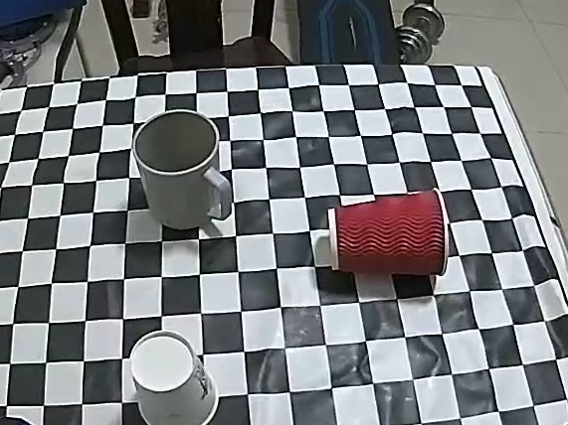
which direction does the white paper cup at pixel [173, 383] need to be dragged to reach the red ribbed paper cup at pixel [390, 234], right or left?
right
Regarding the picture, is the red ribbed paper cup at pixel [390, 234] down or up from the white paper cup at pixel [173, 383]?
up
Is the red ribbed paper cup at pixel [390, 234] thinner than 10 centimeters across? (Y/N)
Y
